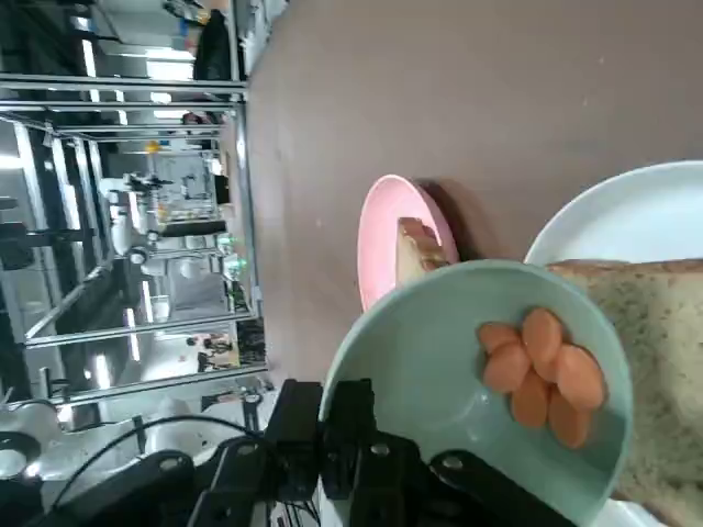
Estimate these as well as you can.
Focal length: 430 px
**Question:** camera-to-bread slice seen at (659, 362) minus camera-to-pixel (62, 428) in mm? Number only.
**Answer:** -958

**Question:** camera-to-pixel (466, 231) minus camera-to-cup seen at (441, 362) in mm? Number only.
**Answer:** 149

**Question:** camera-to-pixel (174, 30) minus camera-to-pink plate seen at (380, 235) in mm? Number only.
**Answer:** 4339

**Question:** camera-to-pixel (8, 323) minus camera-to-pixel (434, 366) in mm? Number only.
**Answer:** 2569

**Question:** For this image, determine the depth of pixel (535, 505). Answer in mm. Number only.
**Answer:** 84

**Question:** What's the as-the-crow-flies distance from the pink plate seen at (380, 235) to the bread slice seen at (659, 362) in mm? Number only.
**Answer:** 318

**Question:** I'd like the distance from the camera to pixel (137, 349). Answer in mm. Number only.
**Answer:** 4872

